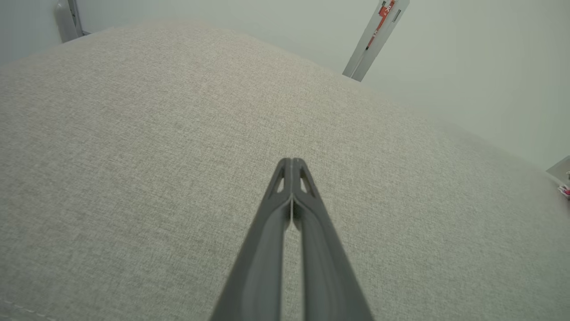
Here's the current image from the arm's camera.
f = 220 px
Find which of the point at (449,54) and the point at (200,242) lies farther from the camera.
The point at (449,54).
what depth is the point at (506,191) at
30.5 centimetres.
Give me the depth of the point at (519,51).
63.1 centimetres.
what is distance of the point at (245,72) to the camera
30.0 centimetres.
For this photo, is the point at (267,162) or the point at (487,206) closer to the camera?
The point at (267,162).
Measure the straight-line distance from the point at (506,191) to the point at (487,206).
8.5 centimetres.
